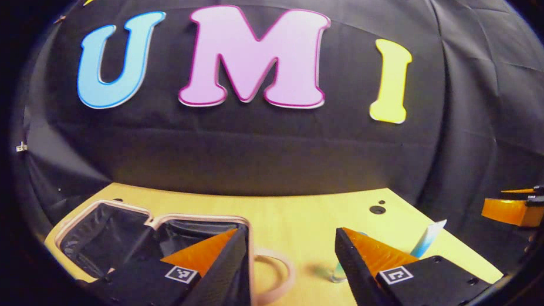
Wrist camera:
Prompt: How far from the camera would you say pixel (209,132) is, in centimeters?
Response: 47.7 centimeters

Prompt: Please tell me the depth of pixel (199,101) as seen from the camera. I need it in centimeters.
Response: 43.0 centimeters

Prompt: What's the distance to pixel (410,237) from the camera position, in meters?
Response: 0.350 meters

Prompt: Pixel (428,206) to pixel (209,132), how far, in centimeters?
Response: 93.4 centimeters

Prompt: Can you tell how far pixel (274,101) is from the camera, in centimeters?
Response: 45.3 centimeters

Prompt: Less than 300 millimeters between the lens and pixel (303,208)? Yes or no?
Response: No

